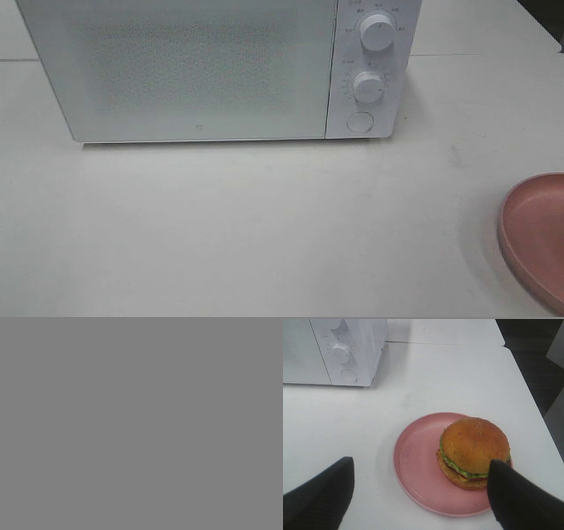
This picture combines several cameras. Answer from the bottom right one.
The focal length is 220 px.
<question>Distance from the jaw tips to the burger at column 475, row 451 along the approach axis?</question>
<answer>Looks like 16.9 cm.</answer>
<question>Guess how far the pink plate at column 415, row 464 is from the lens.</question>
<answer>The pink plate at column 415, row 464 sits about 39.2 cm away.</answer>
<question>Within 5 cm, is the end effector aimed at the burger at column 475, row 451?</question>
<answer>No.</answer>
